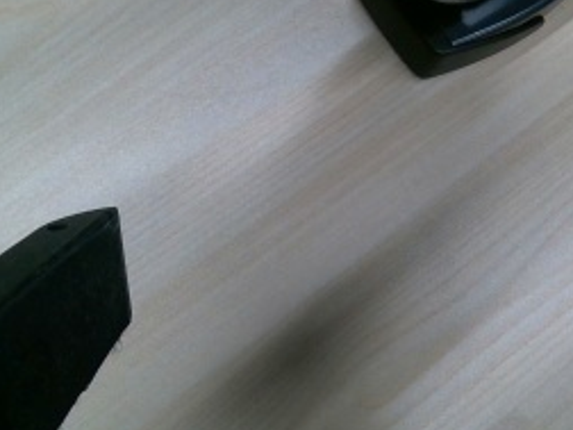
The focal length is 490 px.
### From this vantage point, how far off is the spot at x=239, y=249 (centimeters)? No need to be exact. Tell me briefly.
I'd say 15 centimetres.

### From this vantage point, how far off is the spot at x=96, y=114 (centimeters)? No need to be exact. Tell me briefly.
It's about 16 centimetres away.

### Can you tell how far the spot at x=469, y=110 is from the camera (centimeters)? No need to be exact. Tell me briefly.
Roughly 16 centimetres from the viewpoint.

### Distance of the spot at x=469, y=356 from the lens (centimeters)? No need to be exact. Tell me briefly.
14 centimetres or so.

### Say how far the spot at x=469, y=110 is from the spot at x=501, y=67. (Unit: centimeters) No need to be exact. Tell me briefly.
Around 2 centimetres, point to point.

